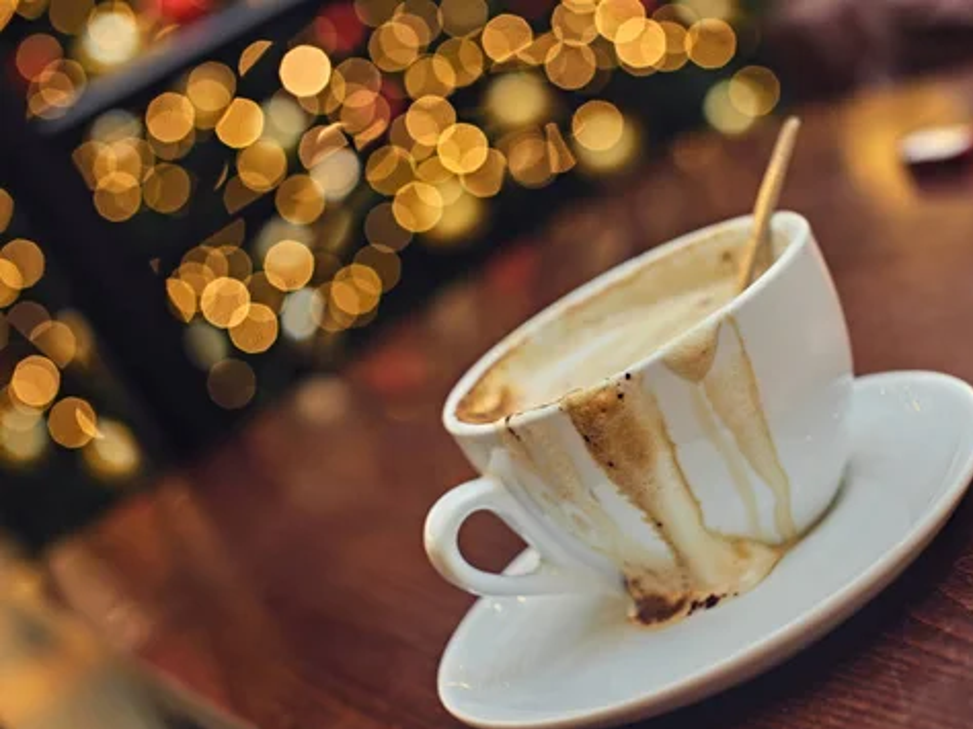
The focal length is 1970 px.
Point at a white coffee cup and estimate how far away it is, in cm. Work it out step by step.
Location: (668, 440)
Edge pixels: (454, 584), (844, 321)
Apparent size = sqrt((844 - 454)^2 + (584 - 321)^2) = 470 px
Physical size: about 11.7 cm
Distance from the camera = focal length * physical size / apparent size = 1970 * 11.7 / 470 = 49.0 cm
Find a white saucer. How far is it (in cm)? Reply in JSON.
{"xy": [750, 627], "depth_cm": 48.0}
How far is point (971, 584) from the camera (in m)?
0.467
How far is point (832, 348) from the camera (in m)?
0.501
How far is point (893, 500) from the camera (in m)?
0.499
